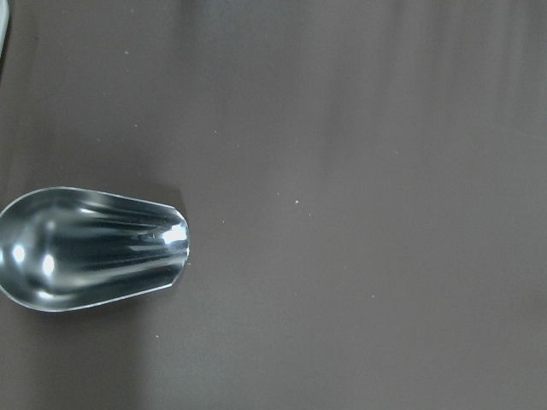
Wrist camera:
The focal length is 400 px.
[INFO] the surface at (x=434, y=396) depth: 0.403 m
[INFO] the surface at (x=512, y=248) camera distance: 0.411 m
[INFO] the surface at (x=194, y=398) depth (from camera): 0.366 m
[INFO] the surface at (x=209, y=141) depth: 0.361 m
